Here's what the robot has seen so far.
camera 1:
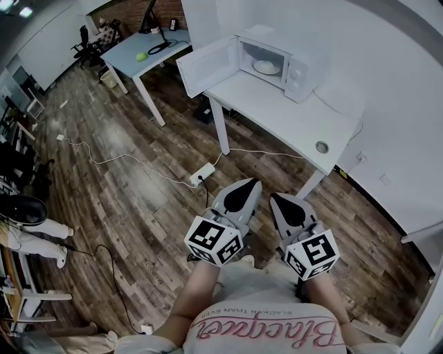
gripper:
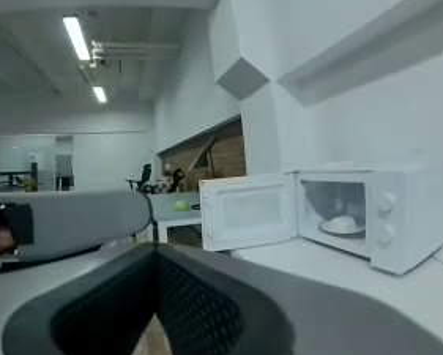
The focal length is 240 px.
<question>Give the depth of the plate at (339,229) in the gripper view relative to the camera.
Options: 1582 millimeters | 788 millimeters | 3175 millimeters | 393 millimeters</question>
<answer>788 millimeters</answer>
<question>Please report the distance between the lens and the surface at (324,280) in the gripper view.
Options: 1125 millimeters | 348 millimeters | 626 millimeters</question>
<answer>626 millimeters</answer>
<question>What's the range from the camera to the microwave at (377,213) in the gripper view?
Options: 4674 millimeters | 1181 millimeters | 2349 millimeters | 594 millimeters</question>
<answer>594 millimeters</answer>
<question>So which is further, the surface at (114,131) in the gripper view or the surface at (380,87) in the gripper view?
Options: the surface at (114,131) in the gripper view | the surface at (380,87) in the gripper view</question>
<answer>the surface at (114,131) in the gripper view</answer>
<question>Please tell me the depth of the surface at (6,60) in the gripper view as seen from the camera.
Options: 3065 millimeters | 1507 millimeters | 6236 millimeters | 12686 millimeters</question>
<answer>3065 millimeters</answer>
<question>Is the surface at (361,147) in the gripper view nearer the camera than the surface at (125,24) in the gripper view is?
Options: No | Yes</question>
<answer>Yes</answer>
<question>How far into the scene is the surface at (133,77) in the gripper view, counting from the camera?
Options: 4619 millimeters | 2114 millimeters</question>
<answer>4619 millimeters</answer>
